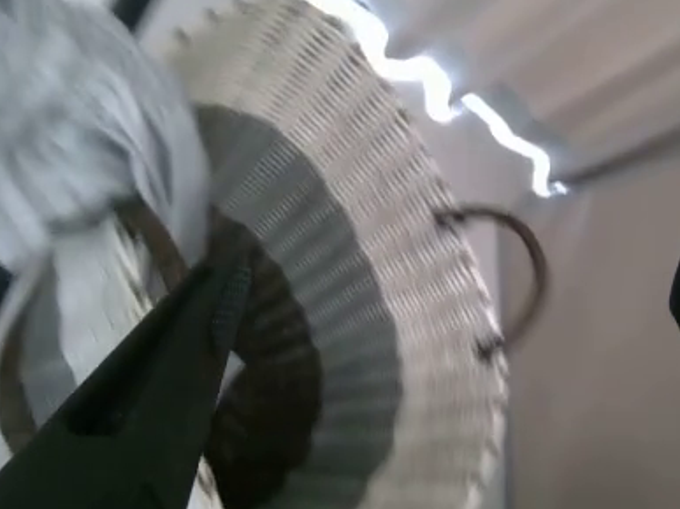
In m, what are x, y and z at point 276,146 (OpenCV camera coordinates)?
(-0.068, -0.120, 0.652)

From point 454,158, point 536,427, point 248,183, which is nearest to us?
point 248,183

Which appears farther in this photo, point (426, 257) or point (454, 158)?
point (454, 158)

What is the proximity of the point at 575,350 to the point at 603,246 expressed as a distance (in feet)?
0.76

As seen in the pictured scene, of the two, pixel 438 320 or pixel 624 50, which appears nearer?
pixel 438 320

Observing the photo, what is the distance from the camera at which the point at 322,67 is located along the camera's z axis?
1.871 ft

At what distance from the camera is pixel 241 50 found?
543mm

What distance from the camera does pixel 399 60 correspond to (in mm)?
1239

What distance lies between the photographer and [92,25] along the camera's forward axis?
0.28m

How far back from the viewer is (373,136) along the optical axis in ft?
1.90

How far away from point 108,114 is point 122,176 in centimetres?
3.4

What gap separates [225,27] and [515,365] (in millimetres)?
920

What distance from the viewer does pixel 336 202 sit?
65.0 cm

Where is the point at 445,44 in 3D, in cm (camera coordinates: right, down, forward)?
(22.5, -44.8, 120.4)

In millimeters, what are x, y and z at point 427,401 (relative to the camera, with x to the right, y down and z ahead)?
(90, 150, 573)

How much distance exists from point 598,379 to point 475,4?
772 millimetres

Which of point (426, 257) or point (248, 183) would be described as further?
point (248, 183)

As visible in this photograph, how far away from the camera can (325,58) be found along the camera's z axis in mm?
563

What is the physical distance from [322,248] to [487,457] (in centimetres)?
32.2

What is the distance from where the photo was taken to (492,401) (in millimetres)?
496

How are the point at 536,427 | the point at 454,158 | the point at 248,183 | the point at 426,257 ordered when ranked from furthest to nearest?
1. the point at 454,158
2. the point at 536,427
3. the point at 248,183
4. the point at 426,257

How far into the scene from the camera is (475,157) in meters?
1.36
